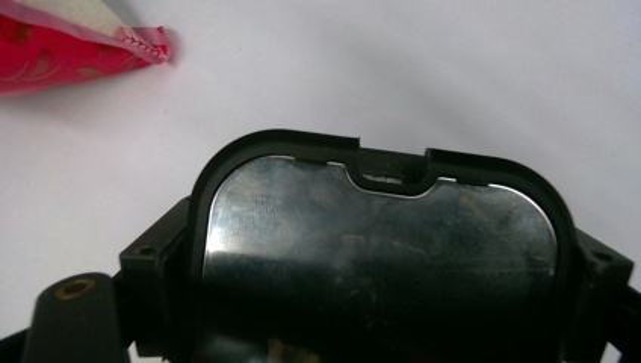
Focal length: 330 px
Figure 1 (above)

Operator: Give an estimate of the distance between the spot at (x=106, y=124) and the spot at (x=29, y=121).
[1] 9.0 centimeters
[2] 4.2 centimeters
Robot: 2
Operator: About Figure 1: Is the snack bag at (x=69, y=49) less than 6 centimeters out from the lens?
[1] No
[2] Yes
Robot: 1
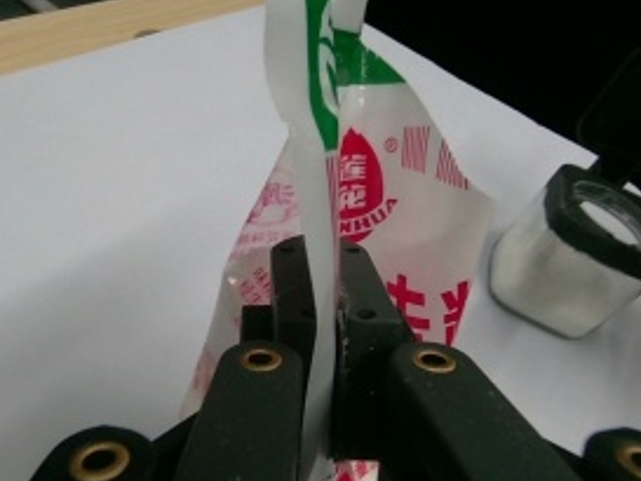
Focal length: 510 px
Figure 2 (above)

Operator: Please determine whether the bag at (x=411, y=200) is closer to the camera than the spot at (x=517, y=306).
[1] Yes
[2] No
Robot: 1
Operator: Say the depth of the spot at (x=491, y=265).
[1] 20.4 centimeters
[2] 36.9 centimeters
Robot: 2
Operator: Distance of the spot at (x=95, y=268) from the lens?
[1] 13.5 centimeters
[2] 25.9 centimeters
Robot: 2
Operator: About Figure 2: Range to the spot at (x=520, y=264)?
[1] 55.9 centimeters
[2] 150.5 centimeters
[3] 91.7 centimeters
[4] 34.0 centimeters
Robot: 4
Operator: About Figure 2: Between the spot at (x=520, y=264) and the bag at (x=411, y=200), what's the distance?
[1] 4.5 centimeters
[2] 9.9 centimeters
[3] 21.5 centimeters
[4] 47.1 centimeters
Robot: 3
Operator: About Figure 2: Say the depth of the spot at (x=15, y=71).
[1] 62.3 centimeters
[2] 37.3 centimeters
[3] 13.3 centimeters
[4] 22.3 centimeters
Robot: 2
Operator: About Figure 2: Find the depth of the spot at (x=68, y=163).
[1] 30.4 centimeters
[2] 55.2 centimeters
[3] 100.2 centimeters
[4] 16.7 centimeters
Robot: 1
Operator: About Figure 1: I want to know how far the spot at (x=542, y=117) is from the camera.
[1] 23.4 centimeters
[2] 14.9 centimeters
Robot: 2
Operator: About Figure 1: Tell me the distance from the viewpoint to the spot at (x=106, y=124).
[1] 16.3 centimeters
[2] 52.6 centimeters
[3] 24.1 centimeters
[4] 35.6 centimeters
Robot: 1
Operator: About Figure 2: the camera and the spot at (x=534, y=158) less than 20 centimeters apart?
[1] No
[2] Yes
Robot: 1
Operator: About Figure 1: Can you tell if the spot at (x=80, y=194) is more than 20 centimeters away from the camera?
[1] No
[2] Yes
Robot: 1
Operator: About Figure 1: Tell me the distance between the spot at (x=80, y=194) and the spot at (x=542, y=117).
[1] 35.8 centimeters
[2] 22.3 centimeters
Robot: 2
